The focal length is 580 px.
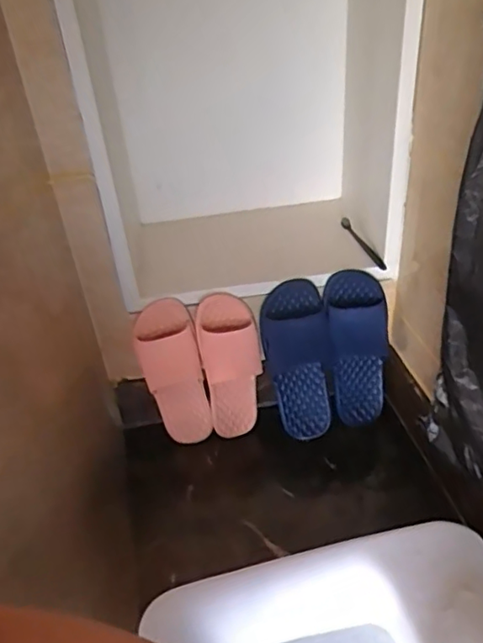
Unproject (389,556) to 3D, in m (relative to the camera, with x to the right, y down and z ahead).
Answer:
(0.185, 0.295, 0.723)

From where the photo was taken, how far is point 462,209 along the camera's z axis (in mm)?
592

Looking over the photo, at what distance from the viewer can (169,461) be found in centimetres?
100.7

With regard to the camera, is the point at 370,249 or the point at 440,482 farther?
the point at 370,249

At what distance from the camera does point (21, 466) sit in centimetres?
87.2

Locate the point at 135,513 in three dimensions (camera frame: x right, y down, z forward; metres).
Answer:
(-0.170, 0.307, 0.923)

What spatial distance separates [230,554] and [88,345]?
402 mm

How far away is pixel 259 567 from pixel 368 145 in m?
0.714

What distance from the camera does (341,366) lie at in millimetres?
1018

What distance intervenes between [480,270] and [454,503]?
367 mm

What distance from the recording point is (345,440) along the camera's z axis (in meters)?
1.025

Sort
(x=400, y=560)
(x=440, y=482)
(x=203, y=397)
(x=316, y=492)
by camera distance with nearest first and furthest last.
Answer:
(x=400, y=560) → (x=440, y=482) → (x=316, y=492) → (x=203, y=397)

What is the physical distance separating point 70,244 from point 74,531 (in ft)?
1.448

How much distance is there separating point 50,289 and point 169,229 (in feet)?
1.041

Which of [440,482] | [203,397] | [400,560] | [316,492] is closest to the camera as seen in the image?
[400,560]

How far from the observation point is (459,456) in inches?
32.23

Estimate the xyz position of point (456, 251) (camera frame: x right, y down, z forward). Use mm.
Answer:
(229, -74, 619)

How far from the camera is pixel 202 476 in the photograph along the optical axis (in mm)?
975

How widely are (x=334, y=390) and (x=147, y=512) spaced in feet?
1.239

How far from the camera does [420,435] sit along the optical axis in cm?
93.1

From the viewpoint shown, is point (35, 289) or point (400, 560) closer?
point (400, 560)

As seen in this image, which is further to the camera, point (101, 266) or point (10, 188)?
point (101, 266)

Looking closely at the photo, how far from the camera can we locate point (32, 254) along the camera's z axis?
0.834 meters
